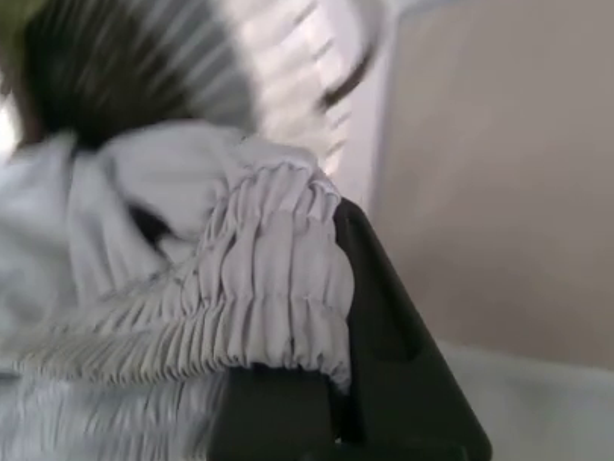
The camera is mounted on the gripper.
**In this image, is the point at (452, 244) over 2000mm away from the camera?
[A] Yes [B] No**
[B]

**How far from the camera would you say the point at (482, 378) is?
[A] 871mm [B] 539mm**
[A]

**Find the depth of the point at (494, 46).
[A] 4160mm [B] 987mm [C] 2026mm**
[B]

